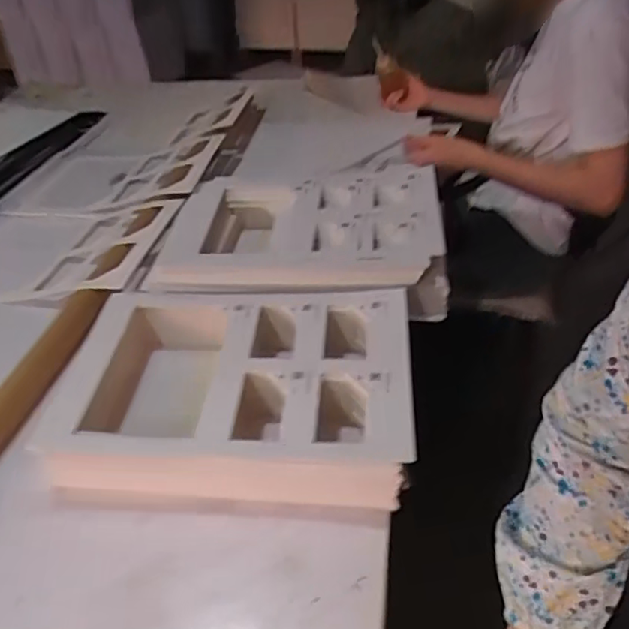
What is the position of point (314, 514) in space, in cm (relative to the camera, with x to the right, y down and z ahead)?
(0.0, 20.8, 60.6)

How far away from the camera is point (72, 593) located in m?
0.558

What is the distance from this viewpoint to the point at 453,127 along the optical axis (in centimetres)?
132.1

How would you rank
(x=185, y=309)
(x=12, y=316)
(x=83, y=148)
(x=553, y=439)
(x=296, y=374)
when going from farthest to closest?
(x=83, y=148) → (x=12, y=316) → (x=185, y=309) → (x=296, y=374) → (x=553, y=439)

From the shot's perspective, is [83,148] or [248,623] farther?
[83,148]

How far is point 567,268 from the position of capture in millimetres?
1198

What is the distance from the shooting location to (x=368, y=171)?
1.021m

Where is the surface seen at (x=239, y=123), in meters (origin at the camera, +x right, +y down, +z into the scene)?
(-0.170, -0.430, 1.321)

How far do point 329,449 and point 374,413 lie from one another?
2.70 inches

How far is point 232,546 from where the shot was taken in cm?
58.8

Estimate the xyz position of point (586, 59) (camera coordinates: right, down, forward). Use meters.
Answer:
(0.406, -0.380, 0.887)

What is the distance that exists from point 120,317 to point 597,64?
781 millimetres

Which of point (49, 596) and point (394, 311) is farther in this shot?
point (394, 311)

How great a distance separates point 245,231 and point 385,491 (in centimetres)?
58.2

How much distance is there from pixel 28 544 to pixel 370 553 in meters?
0.348

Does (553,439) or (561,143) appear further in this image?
(561,143)

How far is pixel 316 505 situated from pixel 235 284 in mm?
333

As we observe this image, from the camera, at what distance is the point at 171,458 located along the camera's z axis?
60.4 centimetres

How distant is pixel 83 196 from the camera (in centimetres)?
124.0

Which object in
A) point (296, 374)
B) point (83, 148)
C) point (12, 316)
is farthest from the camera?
point (83, 148)

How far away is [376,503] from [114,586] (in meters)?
0.270

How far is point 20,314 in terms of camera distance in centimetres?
92.2

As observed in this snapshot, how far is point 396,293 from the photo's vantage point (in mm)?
739
